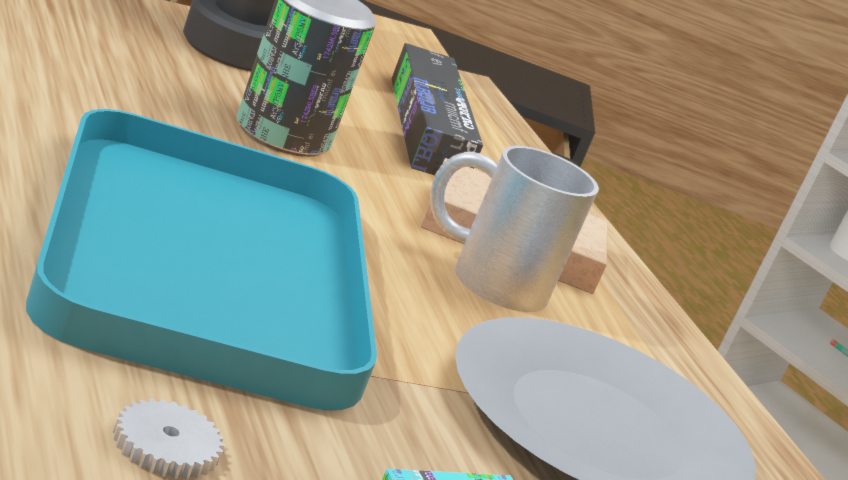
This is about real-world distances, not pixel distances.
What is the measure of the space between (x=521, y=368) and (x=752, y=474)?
0.491 ft

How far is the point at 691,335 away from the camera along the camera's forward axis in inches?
42.48

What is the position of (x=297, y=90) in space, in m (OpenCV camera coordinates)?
(-0.090, -0.107, 1.084)

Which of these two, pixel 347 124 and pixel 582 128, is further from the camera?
pixel 582 128

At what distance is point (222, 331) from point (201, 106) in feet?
1.086

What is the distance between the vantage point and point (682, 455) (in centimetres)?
90.3

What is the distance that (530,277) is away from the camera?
3.280 ft

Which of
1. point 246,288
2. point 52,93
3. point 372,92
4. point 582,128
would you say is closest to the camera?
point 246,288

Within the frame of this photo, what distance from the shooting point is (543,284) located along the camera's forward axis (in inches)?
39.68

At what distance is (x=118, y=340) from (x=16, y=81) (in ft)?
1.112

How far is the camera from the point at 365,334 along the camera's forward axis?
86.4 centimetres

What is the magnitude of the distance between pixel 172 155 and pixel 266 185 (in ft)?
0.218

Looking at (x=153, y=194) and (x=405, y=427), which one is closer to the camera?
(x=405, y=427)

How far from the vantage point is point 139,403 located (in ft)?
2.442

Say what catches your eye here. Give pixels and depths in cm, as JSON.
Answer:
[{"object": "mug", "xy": [517, 224], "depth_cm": 98.6}, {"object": "box", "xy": [433, 109], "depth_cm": 119.8}]

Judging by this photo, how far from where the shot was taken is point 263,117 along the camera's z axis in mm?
1097

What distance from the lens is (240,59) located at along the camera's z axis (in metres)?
1.222

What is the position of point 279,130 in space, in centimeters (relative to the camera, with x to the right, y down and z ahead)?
(-10.4, -7.9, 109.6)
